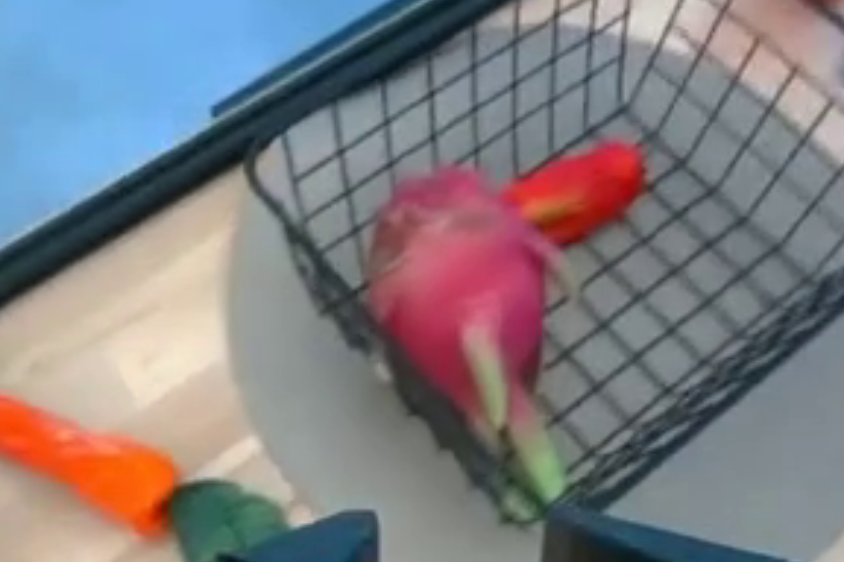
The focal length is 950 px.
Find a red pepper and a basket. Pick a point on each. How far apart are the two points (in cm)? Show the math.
Red pepper: at (587, 185), depth ~ 52.0 cm
Basket: at (684, 147), depth ~ 57.2 cm
Gap across the image ~ 7.9 cm
Depth gap = 57.2 - 52.0 = 5.2 cm
Straight-line distance = sqrt(gap across the image**2 + depth gap**2) = sqrt(7.9**2 + 5.2**2) = 9.5 cm
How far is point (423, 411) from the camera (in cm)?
48.7
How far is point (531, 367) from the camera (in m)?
0.458
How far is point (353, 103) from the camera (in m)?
0.582
